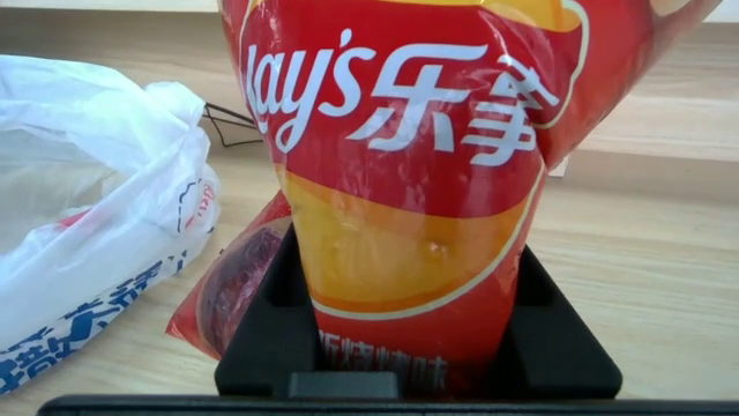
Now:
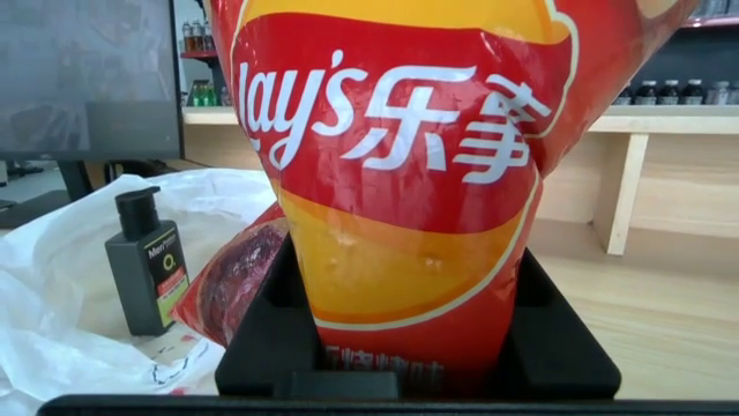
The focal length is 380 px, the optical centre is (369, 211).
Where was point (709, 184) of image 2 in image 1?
[662, 87]
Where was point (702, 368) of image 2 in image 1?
[661, 299]
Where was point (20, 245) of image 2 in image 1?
out of view
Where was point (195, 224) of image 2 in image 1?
out of view
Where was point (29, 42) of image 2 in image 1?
out of view
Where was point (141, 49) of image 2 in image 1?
out of view
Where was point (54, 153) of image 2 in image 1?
out of view
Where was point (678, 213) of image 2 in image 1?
[625, 123]
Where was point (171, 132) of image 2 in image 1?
out of view
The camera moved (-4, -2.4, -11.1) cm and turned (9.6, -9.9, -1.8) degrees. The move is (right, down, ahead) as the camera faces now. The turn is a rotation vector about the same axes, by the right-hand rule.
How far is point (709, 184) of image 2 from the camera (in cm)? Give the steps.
Same point in image 1: (662, 87)
Lens distortion: small
Without the rotation = (662, 87) rotated by (-9.6, 9.9, 1.8) degrees = (771, 151)
Parallax in x = 771 − 709 = 62 px
Pixels from centre = 771 − 369 = 402 px
Depth = (focal length × move right − pixels from centre × move ahead) / parallax = (380 × (-4) − 402 × (-11.1)) / 62 = (-1520 − (-4462.2)) / 62 = 2942.2 / 62 = 47.5 cm
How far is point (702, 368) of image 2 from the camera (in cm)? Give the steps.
Same point in image 1: (661, 299)
Lens distortion: small
Without the rotation = (661, 299) rotated by (-9.6, 9.9, 1.8) degrees = (803, 406)
Parallax in x = 803 − 702 = 101 px
Pixels from centre = 803 − 369 = 434 px
Depth = (focal length × move right − pixels from centre × move ahead) / parallax = (380 × (-4) − 434 × (-11.1)) / 101 = (-1520 − (-4817.4)) / 101 = 3297.4 / 101 = 32.6 cm
